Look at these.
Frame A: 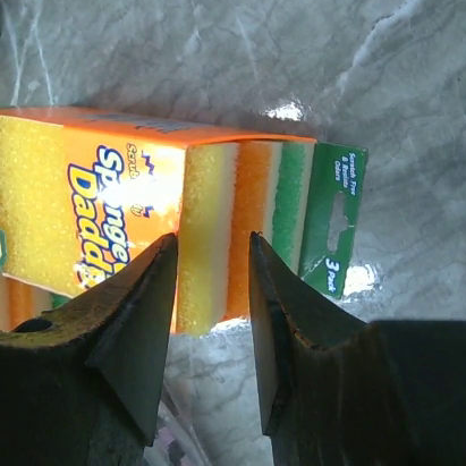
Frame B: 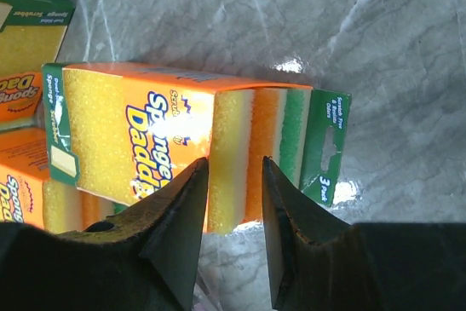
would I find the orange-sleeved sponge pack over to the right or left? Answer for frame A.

Left.

